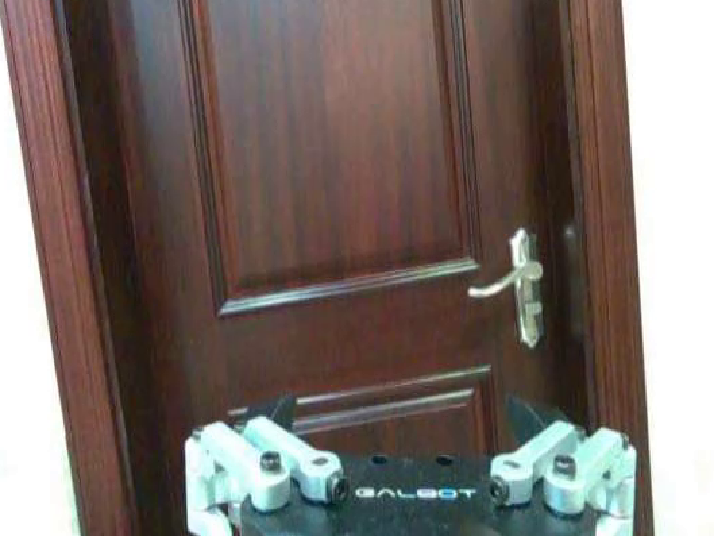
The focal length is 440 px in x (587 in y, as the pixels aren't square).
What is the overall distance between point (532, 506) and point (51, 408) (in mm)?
754

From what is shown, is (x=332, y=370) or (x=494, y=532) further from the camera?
(x=332, y=370)

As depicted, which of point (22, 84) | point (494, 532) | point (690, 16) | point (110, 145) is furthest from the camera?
point (110, 145)

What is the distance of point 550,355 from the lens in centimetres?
72.4

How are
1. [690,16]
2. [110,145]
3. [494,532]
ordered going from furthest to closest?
[110,145], [690,16], [494,532]

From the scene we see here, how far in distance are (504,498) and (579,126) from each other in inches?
22.83

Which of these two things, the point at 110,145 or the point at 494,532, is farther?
the point at 110,145

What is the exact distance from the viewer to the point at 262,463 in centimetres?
14.3

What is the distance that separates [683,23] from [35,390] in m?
1.016

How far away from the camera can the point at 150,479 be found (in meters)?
0.728

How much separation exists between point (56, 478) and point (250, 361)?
300 mm

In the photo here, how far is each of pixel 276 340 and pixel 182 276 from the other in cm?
17.6

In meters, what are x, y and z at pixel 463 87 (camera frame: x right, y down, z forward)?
(0.175, -0.223, 0.710)

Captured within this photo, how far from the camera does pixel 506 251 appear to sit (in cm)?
72.2

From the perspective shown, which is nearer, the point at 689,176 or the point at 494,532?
the point at 494,532

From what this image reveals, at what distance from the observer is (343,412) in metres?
0.759

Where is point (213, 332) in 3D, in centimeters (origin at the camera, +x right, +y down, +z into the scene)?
(-24.1, 8.2, 76.1)

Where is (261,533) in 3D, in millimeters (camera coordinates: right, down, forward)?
(-27, 57, 127)

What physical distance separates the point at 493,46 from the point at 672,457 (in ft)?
1.785

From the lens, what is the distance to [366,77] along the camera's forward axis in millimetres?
720

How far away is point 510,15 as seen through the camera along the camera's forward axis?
0.693 metres

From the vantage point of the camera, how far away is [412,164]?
2.380ft

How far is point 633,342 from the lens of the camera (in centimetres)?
60.0
